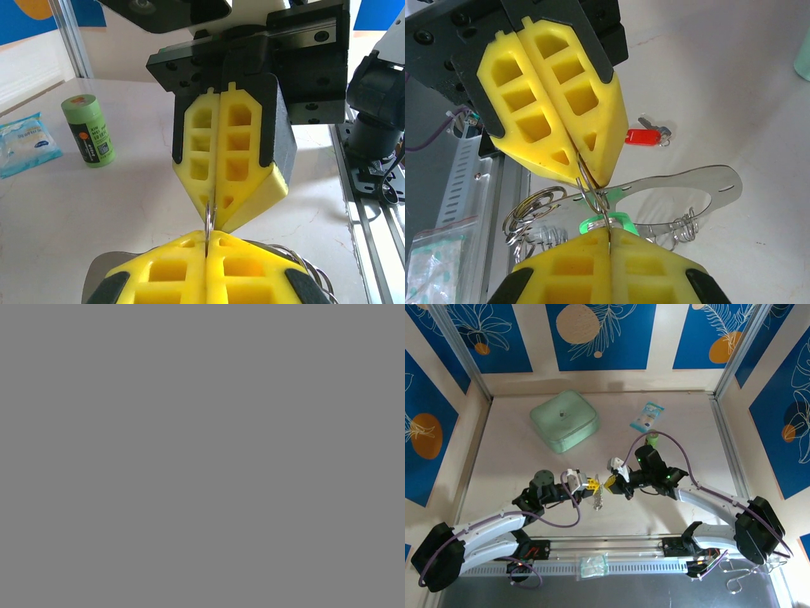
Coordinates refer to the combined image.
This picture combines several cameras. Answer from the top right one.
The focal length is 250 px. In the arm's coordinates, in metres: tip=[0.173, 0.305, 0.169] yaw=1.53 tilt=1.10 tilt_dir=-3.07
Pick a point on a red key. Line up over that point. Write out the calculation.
Red key: at (643, 137)
Spot straight below the gripper: (649, 290)
Gap right in the image ≈ 0.009 m, after correcting for the viewing angle (in raw pixels, the point is left of the landing spot)
Gap up in the image ≈ 0.167 m
Image right, in the arm's axes = (cos(yaw), sin(yaw)) = (cos(1.53), sin(1.53)) = (0.041, 0.999)
Image up, in the arm's axes = (-sin(yaw), cos(yaw)) = (-0.999, 0.041)
Move = gap right * image right + gap up * image up = 0.009 * (0.041, 0.999) + 0.167 * (-0.999, 0.041) = (-0.166, 0.016) m
New position = tip + move = (0.173, 0.305) + (-0.166, 0.016) = (0.007, 0.321) m
Distance to move = sqrt((-0.166)^2 + 0.016^2) = 0.167 m
Already lined up (within 0.02 m)? 0.167 >= 0.02, so no
